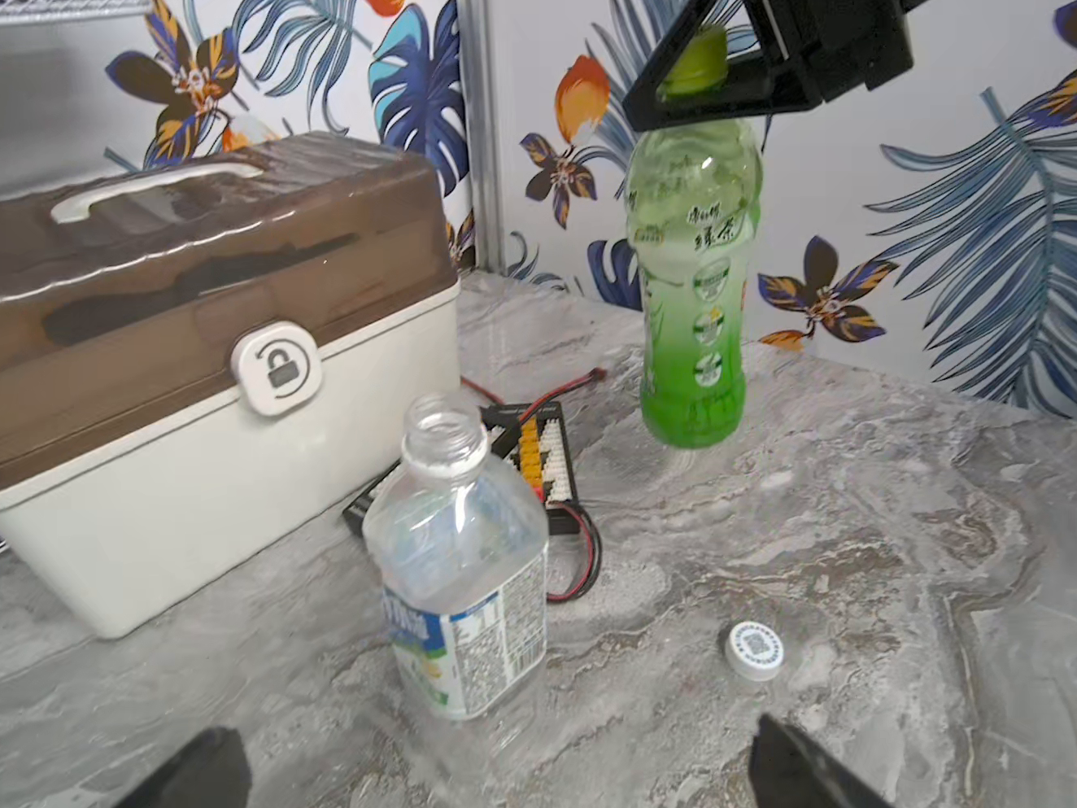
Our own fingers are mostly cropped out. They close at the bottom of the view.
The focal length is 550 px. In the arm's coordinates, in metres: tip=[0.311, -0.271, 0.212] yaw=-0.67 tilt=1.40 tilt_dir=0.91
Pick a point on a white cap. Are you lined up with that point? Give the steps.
White cap: at (754, 648)
Spot straight below the gripper: below the picture
Offset right in the picture ~ 0.139 m
Offset up in the picture ~ 0.146 m
Picture right, in the arm's axes = (cos(yaw), sin(yaw)) = (cos(-0.67), sin(-0.67)) = (0.784, -0.621)
Picture up, in the arm's axes = (-sin(yaw), cos(yaw)) = (0.621, 0.784)
Move = offset right * picture right + offset up * picture up = 0.139 * (0.784, -0.621) + 0.146 * (0.621, 0.784) = (0.200, 0.028) m
New position = tip + move = (0.311, -0.271) + (0.200, 0.028) = (0.511, -0.243) m
Distance to move = sqrt(0.200**2 + 0.028**2) = 0.202 m
Lined up (within 0.02 m)? 0.202 >= 0.02, so no
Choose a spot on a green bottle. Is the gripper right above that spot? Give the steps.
Green bottle: at (695, 173)
Spot straight below the gripper: below the picture
Offset right in the picture ~ 0.097 m
Offset up in the picture ~ 0.244 m
Picture right, in the arm's axes = (cos(yaw), sin(yaw)) = (cos(-0.67), sin(-0.67)) = (0.784, -0.621)
Picture up, in the arm's axes = (-sin(yaw), cos(yaw)) = (0.621, 0.784)
Move = offset right * picture right + offset up * picture up = 0.097 * (0.784, -0.621) + 0.244 * (0.621, 0.784) = (0.228, 0.131) m
New position = tip + move = (0.311, -0.271) + (0.228, 0.131) = (0.539, -0.140) m
Distance to move = sqrt(0.228**2 + 0.131**2) = 0.263 m
Lined up (within 0.02 m)? 0.263 >= 0.02, so no
